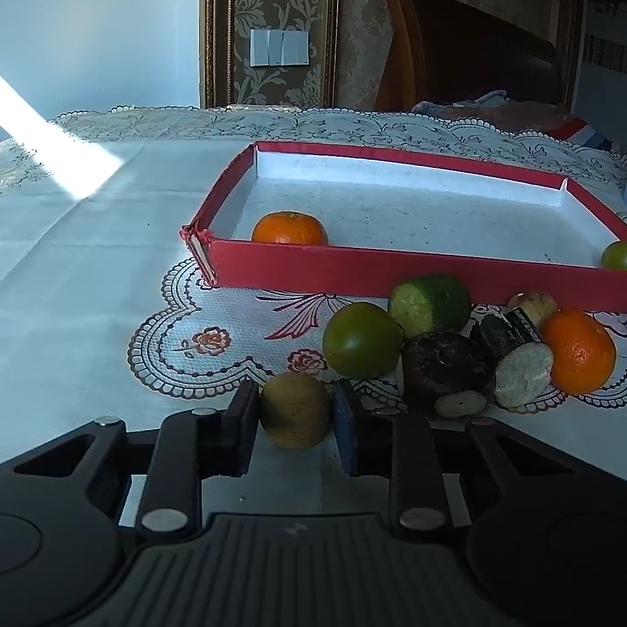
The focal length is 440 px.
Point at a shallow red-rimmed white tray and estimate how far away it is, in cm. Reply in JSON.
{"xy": [398, 213], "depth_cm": 34.0}
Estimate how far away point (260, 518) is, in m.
0.060
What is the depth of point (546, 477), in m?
0.065
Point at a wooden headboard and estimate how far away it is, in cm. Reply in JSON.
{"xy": [451, 52], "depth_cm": 128.8}
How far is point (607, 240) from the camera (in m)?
0.305
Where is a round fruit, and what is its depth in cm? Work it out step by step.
Location: (363, 339)
Edge pixels: (323, 331), (400, 350)
Span in the image = √((400 − 323)² + (350 − 331)²) = 79 px
Real span ≈ 3.4 cm
Distance from the camera = focal length × real span / span in the image = 440 × 3.4 / 79 = 18.9 cm
